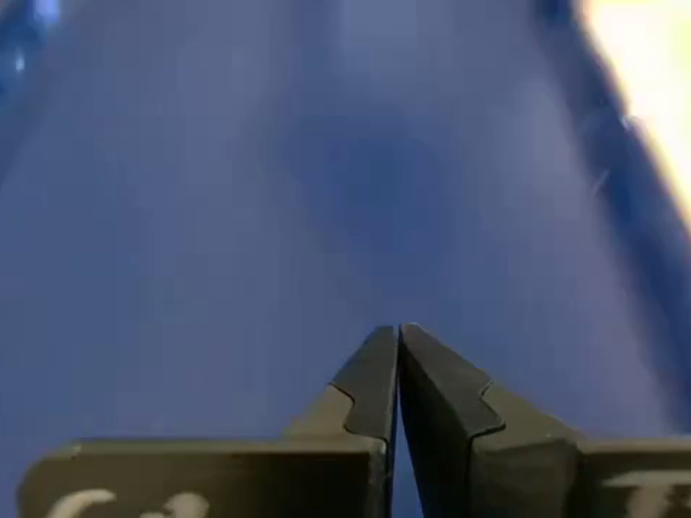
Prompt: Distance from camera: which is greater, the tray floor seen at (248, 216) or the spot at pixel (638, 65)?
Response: Farther: the spot at pixel (638, 65)

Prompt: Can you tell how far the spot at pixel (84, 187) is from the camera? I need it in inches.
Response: Estimated at 8.2 inches.

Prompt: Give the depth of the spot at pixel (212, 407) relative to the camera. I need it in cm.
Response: It's 16.0 centimeters away.

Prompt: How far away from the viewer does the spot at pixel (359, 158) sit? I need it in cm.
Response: That's 22.7 centimeters.

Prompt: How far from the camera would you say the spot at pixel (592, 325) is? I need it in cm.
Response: Maybe 18.5 centimeters.

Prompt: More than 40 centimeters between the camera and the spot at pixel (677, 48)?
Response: Nope.

